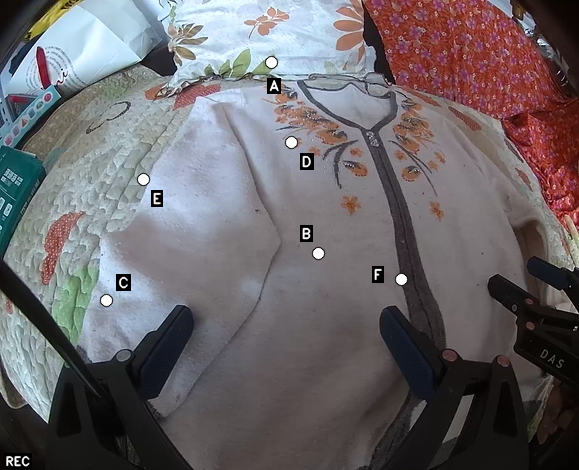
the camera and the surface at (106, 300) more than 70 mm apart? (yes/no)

yes

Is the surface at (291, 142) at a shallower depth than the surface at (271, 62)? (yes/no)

yes

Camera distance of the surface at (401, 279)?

135 mm

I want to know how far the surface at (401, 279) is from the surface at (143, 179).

259 mm

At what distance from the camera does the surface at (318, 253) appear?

147 mm

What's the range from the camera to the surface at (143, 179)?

199 mm

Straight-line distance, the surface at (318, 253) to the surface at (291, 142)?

130 mm

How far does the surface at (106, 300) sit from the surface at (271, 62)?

423 mm

